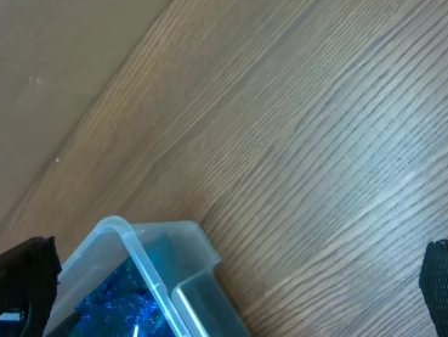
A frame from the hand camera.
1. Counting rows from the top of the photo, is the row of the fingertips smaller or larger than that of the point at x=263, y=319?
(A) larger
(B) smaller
(B) smaller
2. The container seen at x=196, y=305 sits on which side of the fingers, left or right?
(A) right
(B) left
(B) left
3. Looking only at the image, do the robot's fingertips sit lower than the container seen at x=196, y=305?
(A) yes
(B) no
(B) no
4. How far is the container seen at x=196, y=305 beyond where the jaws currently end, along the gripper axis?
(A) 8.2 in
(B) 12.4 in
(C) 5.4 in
(A) 8.2 in
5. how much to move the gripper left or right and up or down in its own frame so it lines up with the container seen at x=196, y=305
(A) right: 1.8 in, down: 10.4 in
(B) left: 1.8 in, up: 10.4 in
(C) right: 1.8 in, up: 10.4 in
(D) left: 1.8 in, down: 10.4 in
(D) left: 1.8 in, down: 10.4 in
